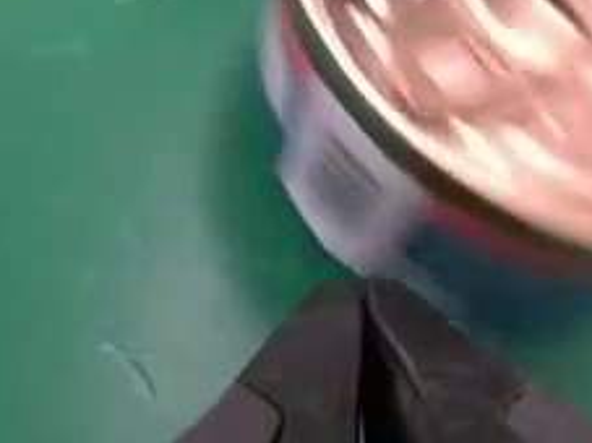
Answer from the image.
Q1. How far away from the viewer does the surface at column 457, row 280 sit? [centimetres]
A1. 11.5

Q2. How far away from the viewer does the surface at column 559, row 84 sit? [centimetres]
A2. 10.7

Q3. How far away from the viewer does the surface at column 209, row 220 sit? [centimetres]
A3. 13.4

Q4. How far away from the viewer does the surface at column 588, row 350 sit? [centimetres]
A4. 13.7

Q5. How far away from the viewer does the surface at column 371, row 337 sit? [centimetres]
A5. 8.8

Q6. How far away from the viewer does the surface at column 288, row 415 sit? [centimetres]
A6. 6.9

